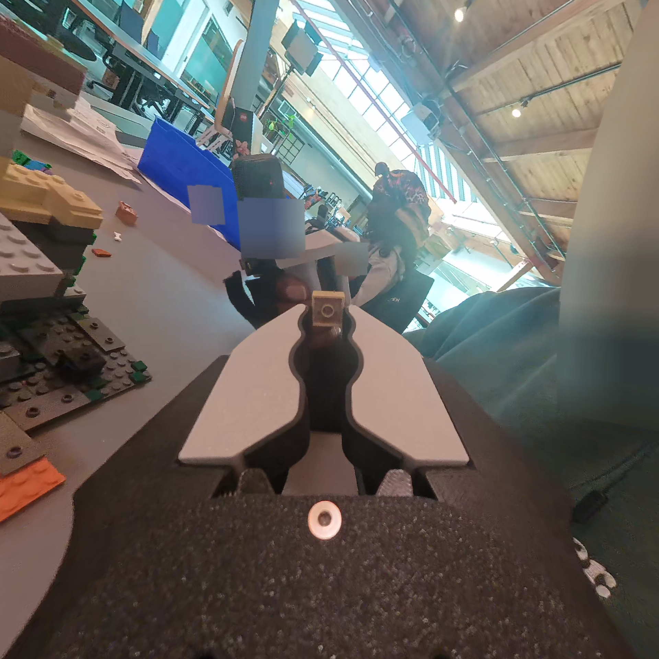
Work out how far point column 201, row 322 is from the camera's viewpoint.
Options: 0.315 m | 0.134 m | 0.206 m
0.315 m
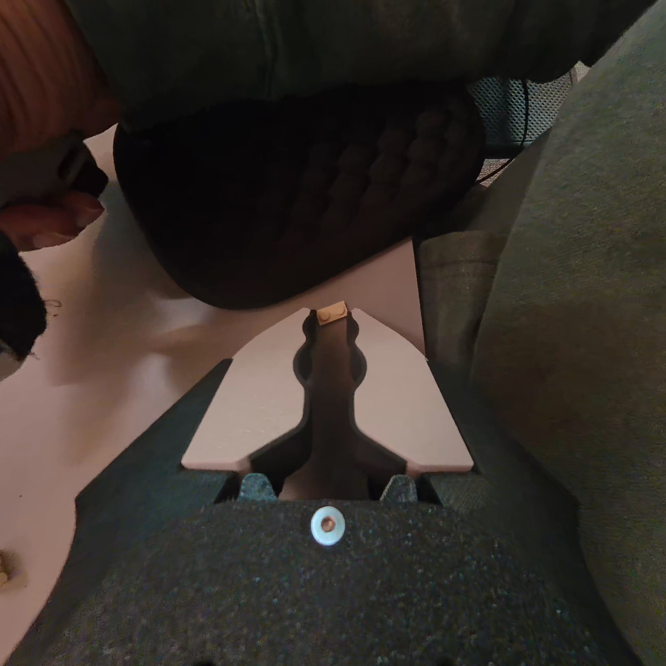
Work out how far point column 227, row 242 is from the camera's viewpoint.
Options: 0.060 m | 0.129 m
0.129 m
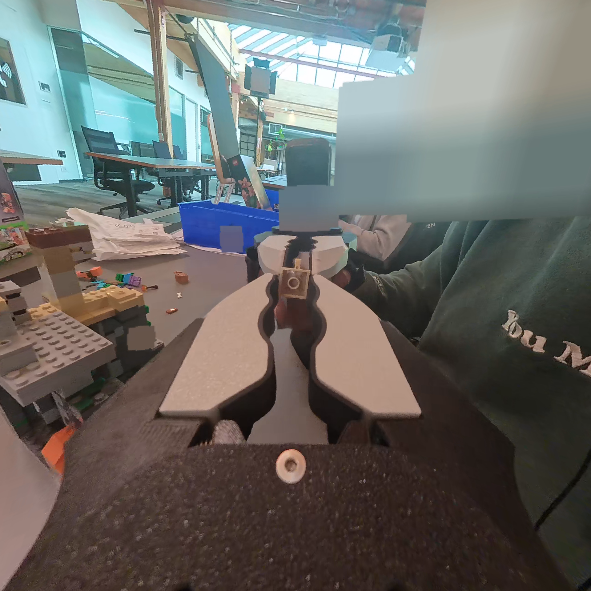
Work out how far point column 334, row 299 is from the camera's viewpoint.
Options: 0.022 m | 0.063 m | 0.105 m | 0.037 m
0.105 m
